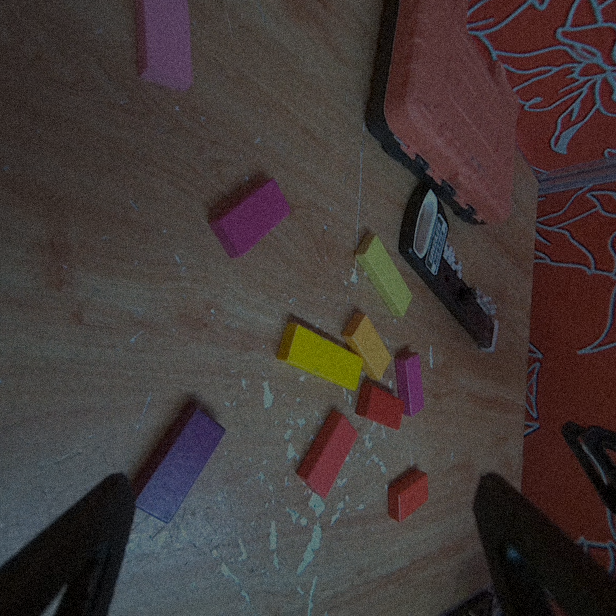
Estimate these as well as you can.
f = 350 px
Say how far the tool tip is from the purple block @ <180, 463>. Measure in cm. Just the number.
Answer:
14.9
